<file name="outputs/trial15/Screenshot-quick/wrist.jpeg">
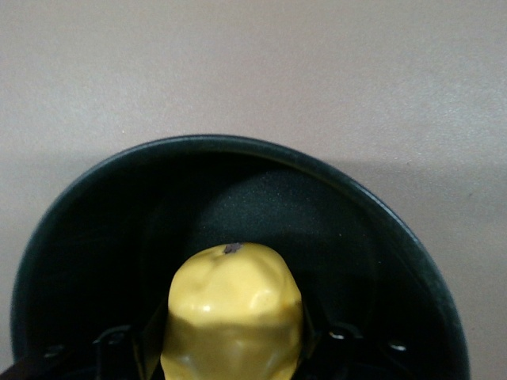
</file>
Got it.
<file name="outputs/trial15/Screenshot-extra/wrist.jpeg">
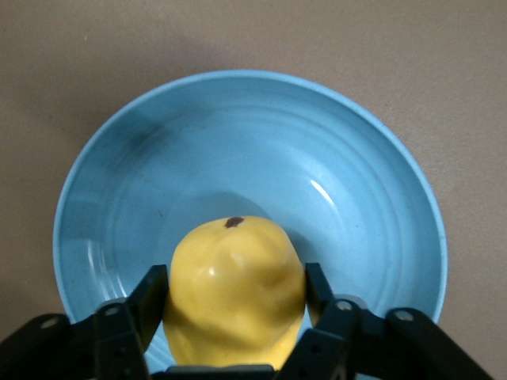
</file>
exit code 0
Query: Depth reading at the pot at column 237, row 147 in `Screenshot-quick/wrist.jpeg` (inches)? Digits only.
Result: 4.0
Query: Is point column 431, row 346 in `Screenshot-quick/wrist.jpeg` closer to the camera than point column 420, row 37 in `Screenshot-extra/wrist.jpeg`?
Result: Yes.
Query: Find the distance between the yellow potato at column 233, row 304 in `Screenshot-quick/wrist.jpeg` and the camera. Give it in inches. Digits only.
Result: 5.1
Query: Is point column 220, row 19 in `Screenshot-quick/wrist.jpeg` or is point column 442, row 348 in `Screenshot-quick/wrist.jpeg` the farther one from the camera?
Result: point column 220, row 19 in `Screenshot-quick/wrist.jpeg`
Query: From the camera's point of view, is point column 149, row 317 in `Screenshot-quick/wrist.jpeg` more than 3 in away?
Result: Yes.
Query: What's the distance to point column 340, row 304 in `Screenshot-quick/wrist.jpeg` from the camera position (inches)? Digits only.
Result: 7.0
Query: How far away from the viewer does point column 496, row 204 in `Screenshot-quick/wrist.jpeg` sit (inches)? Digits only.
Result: 6.4
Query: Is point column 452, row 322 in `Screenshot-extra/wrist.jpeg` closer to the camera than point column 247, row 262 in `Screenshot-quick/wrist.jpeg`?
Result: No.
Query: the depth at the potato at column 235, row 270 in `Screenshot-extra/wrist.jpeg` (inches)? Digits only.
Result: 4.9
